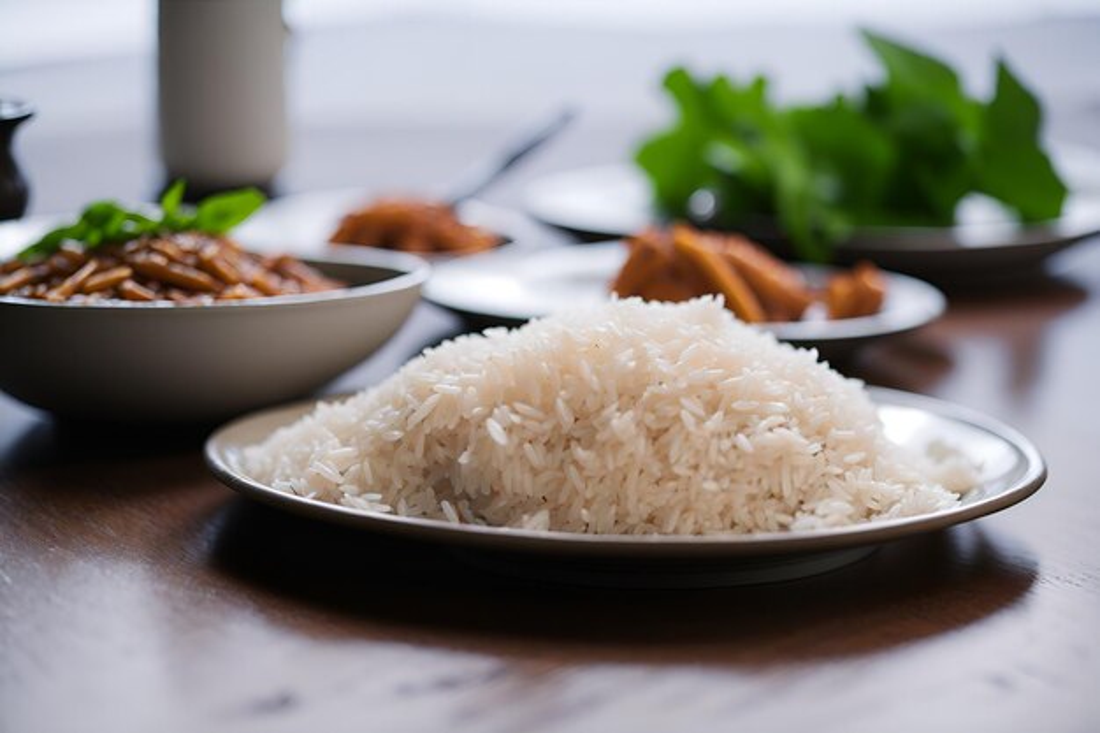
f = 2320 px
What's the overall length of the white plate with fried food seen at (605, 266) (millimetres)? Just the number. 224
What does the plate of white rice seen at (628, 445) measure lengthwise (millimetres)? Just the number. 236
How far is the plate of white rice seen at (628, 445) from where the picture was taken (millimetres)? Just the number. 652
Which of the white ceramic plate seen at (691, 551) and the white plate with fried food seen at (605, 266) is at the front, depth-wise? white ceramic plate
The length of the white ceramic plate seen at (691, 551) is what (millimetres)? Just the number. 227
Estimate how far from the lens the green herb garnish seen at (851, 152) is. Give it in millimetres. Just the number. 1185
